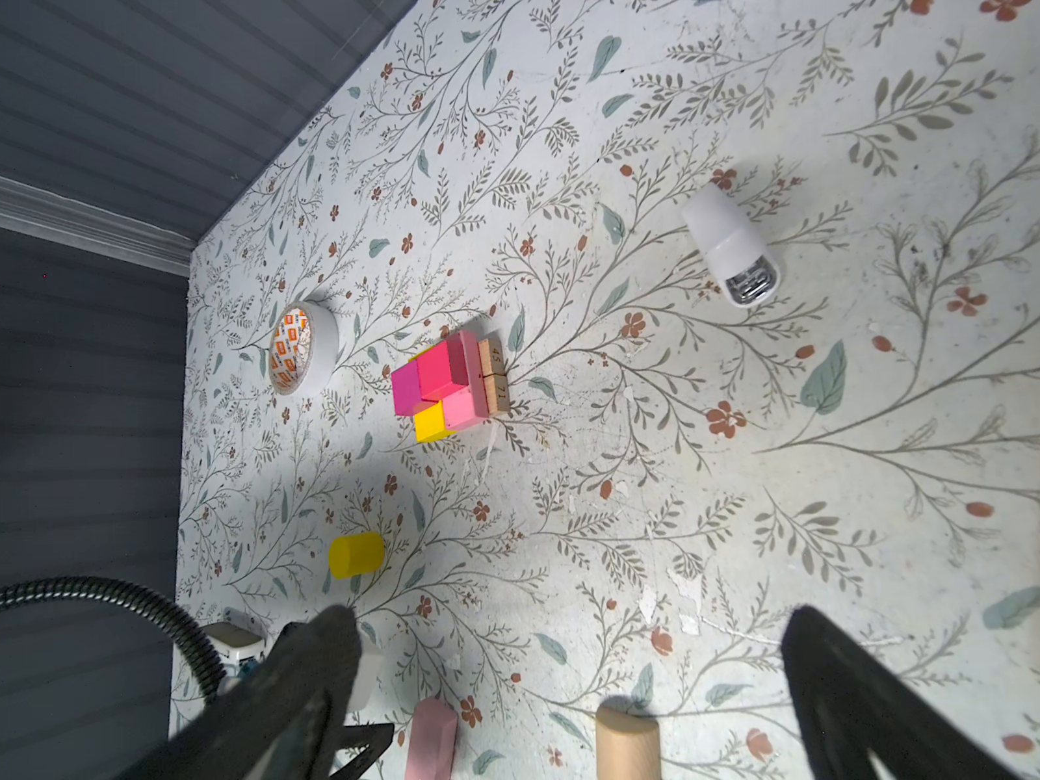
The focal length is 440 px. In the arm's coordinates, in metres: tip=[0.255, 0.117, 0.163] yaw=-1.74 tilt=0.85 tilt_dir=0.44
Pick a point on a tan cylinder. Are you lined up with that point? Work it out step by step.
Tan cylinder: pixel (627, 743)
Spot straight below the gripper: (733, 540)
Offset right in the picture ~ -0.056 m
Offset up in the picture ~ -0.095 m
Picture right, in the arm's axes = (cos(yaw), sin(yaw)) = (cos(-1.74), sin(-1.74)) = (-0.168, -0.986)
Picture up, in the arm's axes = (-sin(yaw), cos(yaw)) = (0.986, -0.168)
Move = offset right * picture right + offset up * picture up = -0.056 * (-0.168, -0.986) + (-0.095) * (0.986, -0.168) = (-0.084, 0.071) m
Target = tip + move = (0.255, 0.117) + (-0.084, 0.071) = (0.171, 0.188) m
Distance to move = sqrt((-0.084)**2 + 0.071**2) = 0.110 m
Lined up (within 0.02 m)? 0.110 >= 0.02, so no
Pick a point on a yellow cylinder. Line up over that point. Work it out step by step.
Yellow cylinder: pixel (355, 554)
Spot straight below the gripper: (733, 540)
Offset right in the picture ~ -0.282 m
Offset up in the picture ~ -0.027 m
Picture right, in the arm's axes = (cos(yaw), sin(yaw)) = (cos(-1.74), sin(-1.74)) = (-0.168, -0.986)
Picture up, in the arm's axes = (-sin(yaw), cos(yaw)) = (0.986, -0.168)
Move = offset right * picture right + offset up * picture up = -0.282 * (-0.168, -0.986) + (-0.027) * (0.986, -0.168) = (0.021, 0.283) m
Target = tip + move = (0.255, 0.117) + (0.021, 0.283) = (0.276, 0.400) m
Distance to move = sqrt(0.021**2 + 0.283**2) = 0.284 m
Lined up before the move (within 0.02 m)? 0.284 >= 0.02, so no
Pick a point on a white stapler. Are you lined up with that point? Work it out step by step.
White stapler: pixel (732, 249)
Spot straight below the gripper: (733, 540)
Offset right in the picture ~ 0.020 m
Offset up in the picture ~ 0.122 m
Picture right, in the arm's axes = (cos(yaw), sin(yaw)) = (cos(-1.74), sin(-1.74)) = (-0.168, -0.986)
Picture up, in the arm's axes = (-sin(yaw), cos(yaw)) = (0.986, -0.168)
Move = offset right * picture right + offset up * picture up = 0.020 * (-0.168, -0.986) + 0.122 * (0.986, -0.168) = (0.117, -0.040) m
Target = tip + move = (0.255, 0.117) + (0.117, -0.040) = (0.372, 0.077) m
Distance to move = sqrt(0.117**2 + (-0.040)**2) = 0.124 m
Lined up (within 0.02 m)? 0.124 >= 0.02, so no
